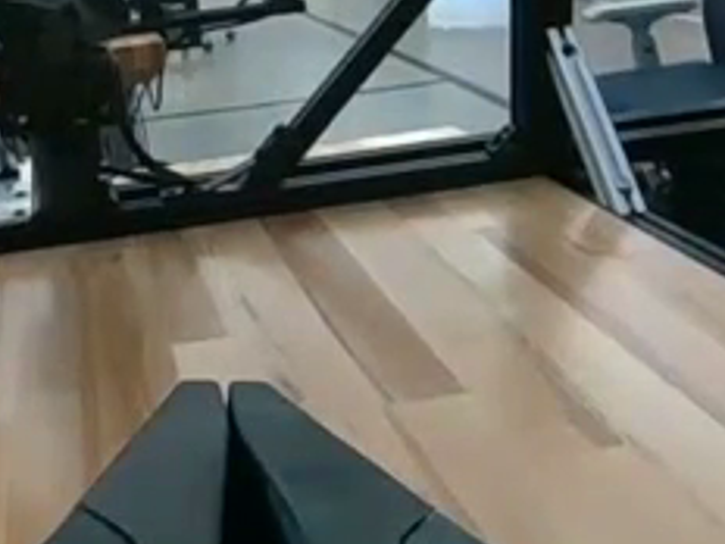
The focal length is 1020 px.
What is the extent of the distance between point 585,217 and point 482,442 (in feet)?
1.02

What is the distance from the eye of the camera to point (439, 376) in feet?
1.76

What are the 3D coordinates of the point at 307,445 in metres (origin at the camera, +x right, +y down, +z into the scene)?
(-0.005, 0.015, 0.088)

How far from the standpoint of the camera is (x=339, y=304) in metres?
0.63

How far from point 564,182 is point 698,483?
0.42 meters

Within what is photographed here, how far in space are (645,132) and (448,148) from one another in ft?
0.52

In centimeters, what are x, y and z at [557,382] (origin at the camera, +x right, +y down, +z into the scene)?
(9.1, 5.4, 52.7)

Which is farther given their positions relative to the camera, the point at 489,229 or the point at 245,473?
the point at 489,229

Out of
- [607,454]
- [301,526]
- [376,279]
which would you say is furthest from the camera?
[376,279]

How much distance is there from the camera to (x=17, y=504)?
1.420 feet

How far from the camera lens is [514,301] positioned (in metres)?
0.62

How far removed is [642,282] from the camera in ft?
2.10

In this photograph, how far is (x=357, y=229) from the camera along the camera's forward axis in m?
0.75

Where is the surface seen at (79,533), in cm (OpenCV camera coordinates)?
(-1.9, 1.8, 6.7)

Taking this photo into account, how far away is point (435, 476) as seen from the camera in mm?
454

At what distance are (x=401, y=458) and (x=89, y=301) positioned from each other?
0.894 feet

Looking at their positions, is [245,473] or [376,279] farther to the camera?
[376,279]

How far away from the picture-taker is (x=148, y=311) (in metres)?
0.63

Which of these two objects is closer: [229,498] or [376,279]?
[229,498]

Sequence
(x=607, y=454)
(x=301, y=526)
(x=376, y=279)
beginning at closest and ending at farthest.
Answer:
(x=301, y=526)
(x=607, y=454)
(x=376, y=279)

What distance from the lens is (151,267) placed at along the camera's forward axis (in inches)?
27.47

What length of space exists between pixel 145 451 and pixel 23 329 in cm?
56.0

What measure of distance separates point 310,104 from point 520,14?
0.17m
